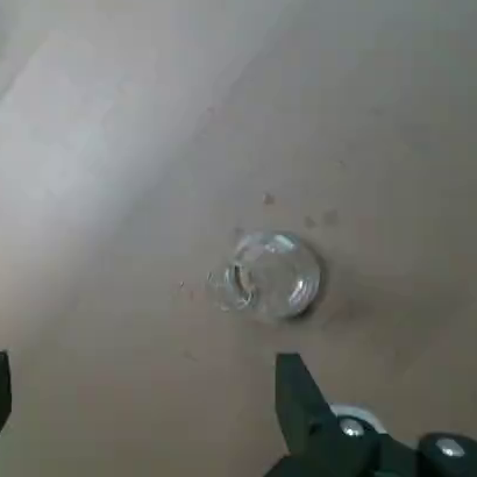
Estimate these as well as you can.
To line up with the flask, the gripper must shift right.
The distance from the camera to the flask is 44.6 centimeters.
